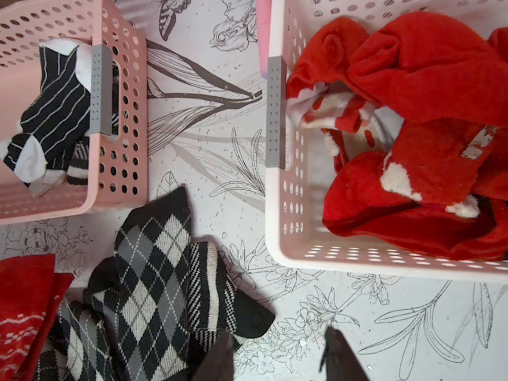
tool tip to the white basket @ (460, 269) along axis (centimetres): 8
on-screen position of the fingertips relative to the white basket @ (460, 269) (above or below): below
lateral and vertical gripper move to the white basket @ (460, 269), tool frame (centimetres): right by 11 / down by 4
